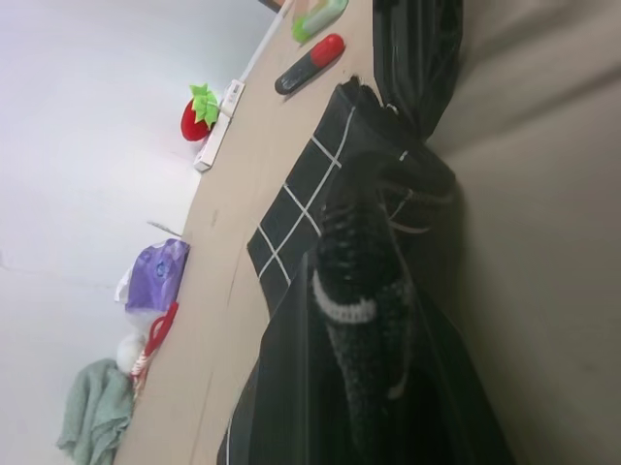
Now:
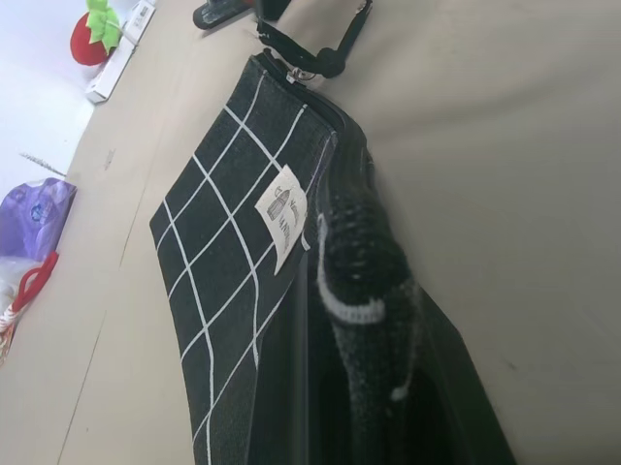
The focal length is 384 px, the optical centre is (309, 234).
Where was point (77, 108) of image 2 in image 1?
[187, 177]
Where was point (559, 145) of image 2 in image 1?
[609, 145]
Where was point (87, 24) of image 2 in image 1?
[193, 108]
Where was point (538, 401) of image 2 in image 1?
[610, 399]
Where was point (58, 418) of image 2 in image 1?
[183, 448]
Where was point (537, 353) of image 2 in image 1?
[605, 350]
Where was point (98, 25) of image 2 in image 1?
[201, 107]
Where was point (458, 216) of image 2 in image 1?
[517, 226]
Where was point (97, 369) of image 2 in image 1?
[212, 402]
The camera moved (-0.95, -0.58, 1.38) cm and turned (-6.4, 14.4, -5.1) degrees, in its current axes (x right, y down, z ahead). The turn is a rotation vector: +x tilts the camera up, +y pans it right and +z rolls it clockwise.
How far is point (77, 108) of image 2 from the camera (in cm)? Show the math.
In image 1: (187, 177)
Lens distortion: small
Corrected for the turn = (187, 177) rotated by (6.4, -14.4, 5.1) degrees = (72, 105)
Shift in x = 72 − 77 = -5 px, too small to triangulate
Depth by eye ≈ 65.5 cm
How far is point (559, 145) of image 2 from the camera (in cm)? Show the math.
In image 1: (609, 145)
Lens distortion: too large to triangulate
Depth by eye ≈ 9.1 cm
